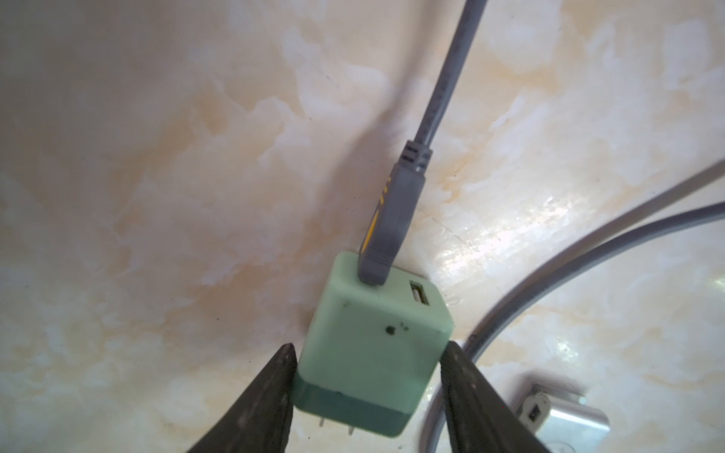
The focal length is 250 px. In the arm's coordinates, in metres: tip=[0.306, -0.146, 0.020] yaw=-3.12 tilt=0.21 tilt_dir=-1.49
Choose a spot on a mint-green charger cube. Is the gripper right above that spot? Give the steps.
Mint-green charger cube: at (376, 325)
Where the gripper would land: (365, 360)
Offset right in the picture ≈ 0.004 m
Offset up in the picture ≈ 0.028 m
Picture right, in the arm's axes = (cos(yaw), sin(yaw)) = (cos(-3.12), sin(-3.12)) = (-1.000, -0.022)
Picture up, in the arm's axes = (-sin(yaw), cos(yaw)) = (0.022, -1.000)
Move = offset right · picture right + offset up · picture up = 0.004 · (-1.000, -0.022) + 0.028 · (0.022, -1.000) = (-0.003, -0.028) m
New position = tip + move = (0.306, -0.146) + (-0.003, -0.028) = (0.303, -0.174) m
Length of the move = √((-0.003)² + (-0.028)²) = 0.028 m
Lined up (within 0.02 m)? 0.028 ≥ 0.02, so no
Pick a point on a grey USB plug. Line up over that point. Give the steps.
Grey USB plug: at (389, 219)
Where the gripper would land: (365, 360)
Offset right in the picture ≈ 0.007 m
Offset up in the picture ≈ 0.055 m
Picture right, in the arm's axes = (cos(yaw), sin(yaw)) = (cos(-3.12), sin(-3.12)) = (-1.000, -0.022)
Picture up, in the arm's axes = (-sin(yaw), cos(yaw)) = (0.022, -1.000)
Move = offset right · picture right + offset up · picture up = 0.007 · (-1.000, -0.022) + 0.055 · (0.022, -1.000) = (-0.006, -0.055) m
New position = tip + move = (0.306, -0.146) + (-0.006, -0.055) = (0.300, -0.201) m
Length of the move = √((-0.006)² + (-0.055)²) = 0.055 m
Lined up already (within 0.02 m)? 0.055 ≥ 0.02, so no
